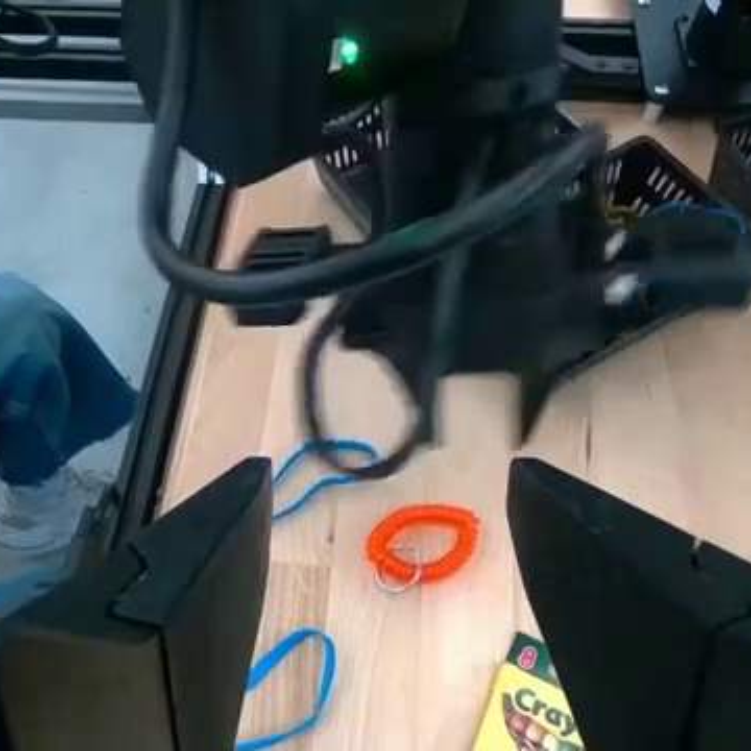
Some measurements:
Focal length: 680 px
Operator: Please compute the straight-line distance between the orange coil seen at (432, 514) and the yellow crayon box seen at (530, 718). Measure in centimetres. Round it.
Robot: 10 centimetres
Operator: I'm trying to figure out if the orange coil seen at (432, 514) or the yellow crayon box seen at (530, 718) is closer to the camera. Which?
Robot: the yellow crayon box
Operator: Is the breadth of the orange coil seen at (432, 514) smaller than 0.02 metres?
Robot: nope
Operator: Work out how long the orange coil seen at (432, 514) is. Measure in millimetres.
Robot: 56 millimetres
